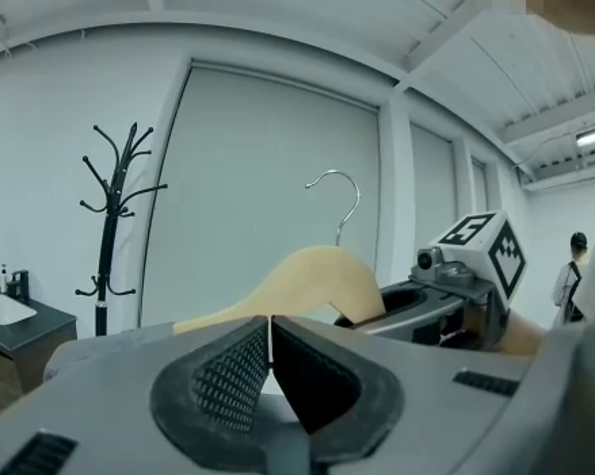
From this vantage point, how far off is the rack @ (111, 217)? about 0.604 m
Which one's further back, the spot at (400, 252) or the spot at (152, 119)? the spot at (400, 252)
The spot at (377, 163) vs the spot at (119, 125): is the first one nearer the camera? no
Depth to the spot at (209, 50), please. about 1.027 m
